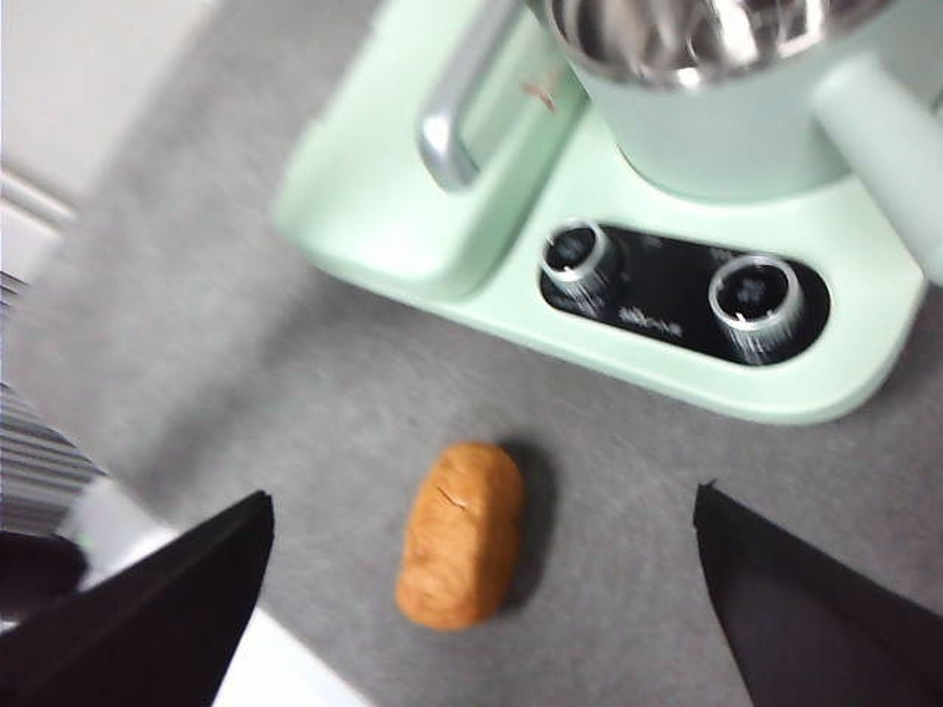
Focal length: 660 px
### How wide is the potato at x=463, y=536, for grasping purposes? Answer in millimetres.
56 mm

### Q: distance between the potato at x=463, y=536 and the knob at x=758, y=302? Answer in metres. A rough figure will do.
0.16 m

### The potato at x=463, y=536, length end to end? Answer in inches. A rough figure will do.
3 in

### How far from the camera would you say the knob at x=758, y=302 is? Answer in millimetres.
260 mm

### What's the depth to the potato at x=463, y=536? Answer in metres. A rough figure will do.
0.31 m

